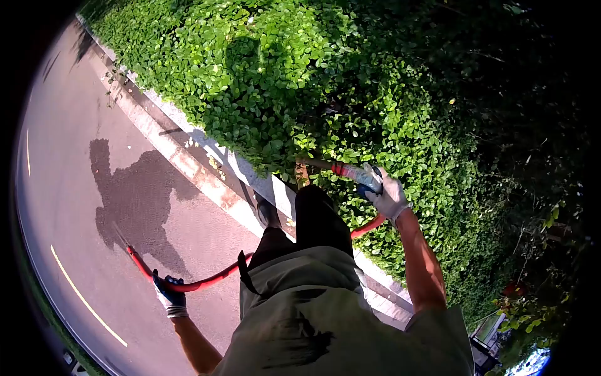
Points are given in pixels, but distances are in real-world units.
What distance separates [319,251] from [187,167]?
3.619ft

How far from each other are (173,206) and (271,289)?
44.47 inches

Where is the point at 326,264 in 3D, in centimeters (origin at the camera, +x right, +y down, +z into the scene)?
(5.5, 17.4, 46.6)

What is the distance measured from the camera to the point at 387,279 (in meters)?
1.356

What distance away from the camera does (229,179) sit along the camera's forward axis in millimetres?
1194

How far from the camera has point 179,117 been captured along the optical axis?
97.6 centimetres

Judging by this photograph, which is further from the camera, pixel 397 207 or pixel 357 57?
pixel 357 57

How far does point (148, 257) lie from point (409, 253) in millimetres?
1698

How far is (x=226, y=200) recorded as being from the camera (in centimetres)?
120.2

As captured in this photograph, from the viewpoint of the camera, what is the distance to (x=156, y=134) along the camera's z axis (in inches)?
40.99

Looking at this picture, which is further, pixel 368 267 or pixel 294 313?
pixel 368 267

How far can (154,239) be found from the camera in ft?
3.615

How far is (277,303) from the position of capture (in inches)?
12.44

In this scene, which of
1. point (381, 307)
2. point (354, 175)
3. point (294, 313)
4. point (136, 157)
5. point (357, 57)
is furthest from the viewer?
point (381, 307)

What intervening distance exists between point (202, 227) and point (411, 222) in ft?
4.137

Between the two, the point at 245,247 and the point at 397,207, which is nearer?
the point at 397,207

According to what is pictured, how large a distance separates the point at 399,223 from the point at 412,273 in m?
0.121

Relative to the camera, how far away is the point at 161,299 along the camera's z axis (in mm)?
376

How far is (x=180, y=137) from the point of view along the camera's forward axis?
3.558 ft

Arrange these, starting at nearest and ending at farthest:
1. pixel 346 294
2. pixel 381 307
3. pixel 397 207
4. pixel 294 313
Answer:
pixel 294 313
pixel 346 294
pixel 397 207
pixel 381 307

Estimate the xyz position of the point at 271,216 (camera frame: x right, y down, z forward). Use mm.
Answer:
(-210, 134, 1224)

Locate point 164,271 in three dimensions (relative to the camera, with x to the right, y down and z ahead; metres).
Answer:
(-1.118, 0.609, 1.143)

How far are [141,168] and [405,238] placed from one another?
161.4 centimetres
